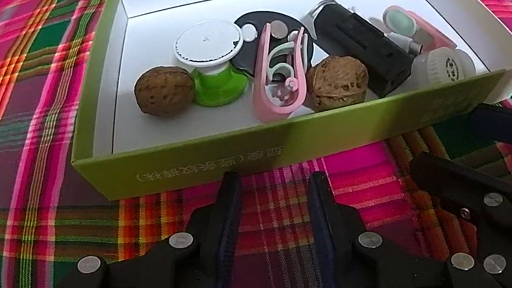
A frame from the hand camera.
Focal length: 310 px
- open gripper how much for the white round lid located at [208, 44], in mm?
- Roughly 33 mm.
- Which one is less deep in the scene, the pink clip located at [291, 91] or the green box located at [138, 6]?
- The pink clip is nearer.
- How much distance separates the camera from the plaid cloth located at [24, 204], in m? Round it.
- 0.12 m, roughly.
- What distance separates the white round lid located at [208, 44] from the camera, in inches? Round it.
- 5 in from the camera.
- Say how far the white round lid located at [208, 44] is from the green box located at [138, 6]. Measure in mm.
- About 103 mm apart.
